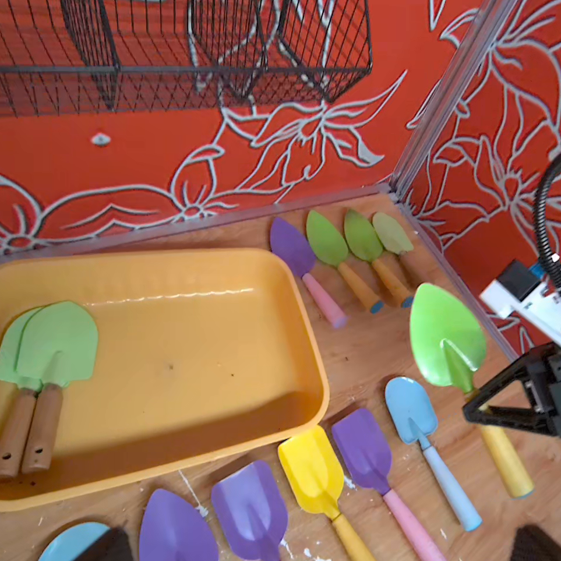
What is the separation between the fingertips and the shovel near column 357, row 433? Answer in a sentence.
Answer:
From the end effector fingertips to the shovel near column 357, row 433 it is 17.0 inches.
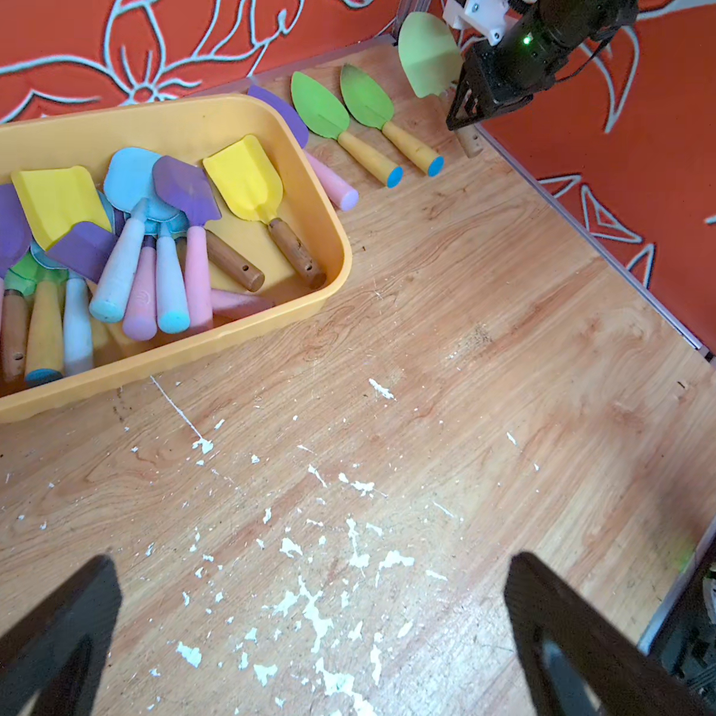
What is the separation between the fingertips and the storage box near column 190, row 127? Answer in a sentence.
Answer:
From the end effector fingertips to the storage box near column 190, row 127 it is 17.1 inches.
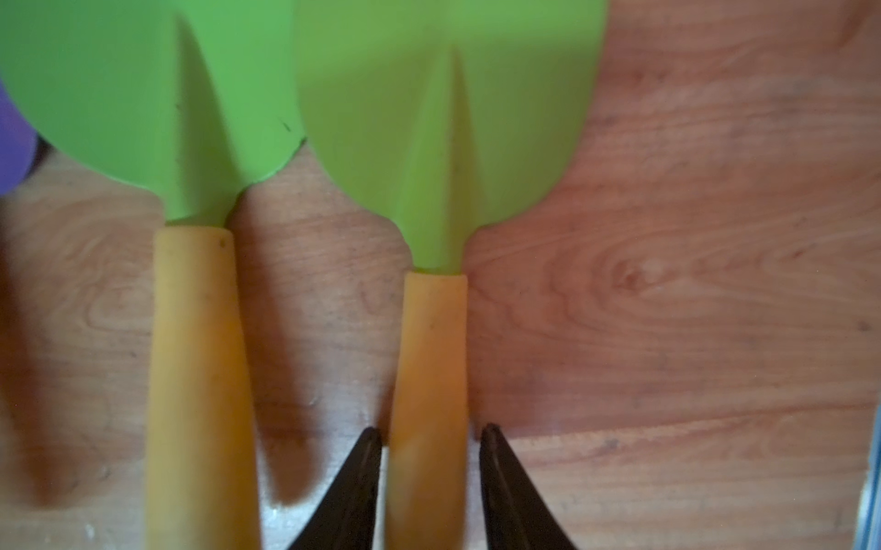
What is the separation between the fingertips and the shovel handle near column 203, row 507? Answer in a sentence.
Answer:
From the end effector fingertips to the shovel handle near column 203, row 507 it is 2.3 inches.
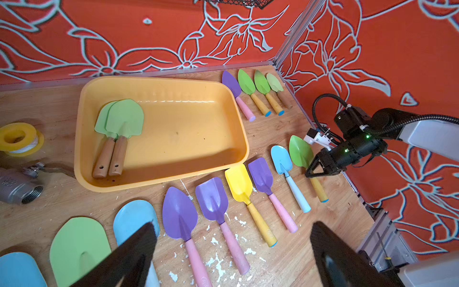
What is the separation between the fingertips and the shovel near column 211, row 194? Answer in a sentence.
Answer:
From the end effector fingertips to the shovel near column 211, row 194 it is 12.2 inches.
